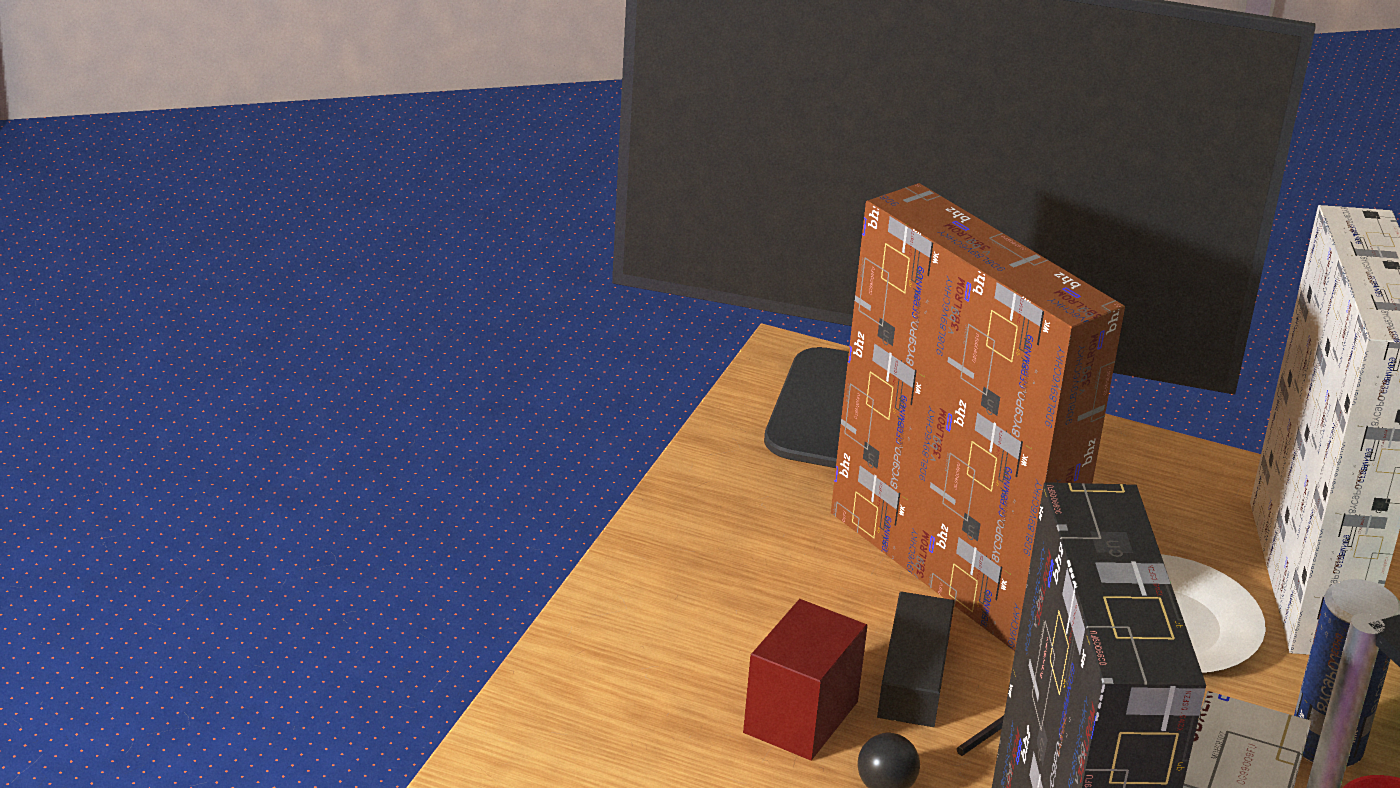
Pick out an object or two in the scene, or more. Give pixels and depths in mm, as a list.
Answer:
- monitor [973,116]: 1874 mm
- box [966,398]: 1749 mm

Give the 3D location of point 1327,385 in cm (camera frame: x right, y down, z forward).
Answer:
(45.7, -0.6, 176.0)

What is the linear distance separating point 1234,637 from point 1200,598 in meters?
0.055

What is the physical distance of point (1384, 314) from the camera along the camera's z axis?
1.691 metres

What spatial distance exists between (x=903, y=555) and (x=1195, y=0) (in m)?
2.599

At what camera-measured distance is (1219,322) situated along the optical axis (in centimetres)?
191.6

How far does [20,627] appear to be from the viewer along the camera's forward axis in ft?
8.944

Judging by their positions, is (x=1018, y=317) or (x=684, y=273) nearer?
(x=1018, y=317)

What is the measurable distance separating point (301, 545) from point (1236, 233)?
138.5 cm

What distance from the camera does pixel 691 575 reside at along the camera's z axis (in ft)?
6.063

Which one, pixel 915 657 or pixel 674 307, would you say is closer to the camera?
pixel 915 657

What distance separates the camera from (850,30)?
1.860 metres

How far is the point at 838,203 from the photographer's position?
1.942m

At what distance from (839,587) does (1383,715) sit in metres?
0.410

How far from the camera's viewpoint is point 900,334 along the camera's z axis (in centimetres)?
178.8

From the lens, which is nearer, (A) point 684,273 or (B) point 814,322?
(A) point 684,273

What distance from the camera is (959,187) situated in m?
1.908

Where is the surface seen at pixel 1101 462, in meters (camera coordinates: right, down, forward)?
(0.335, 0.057, 2.013)
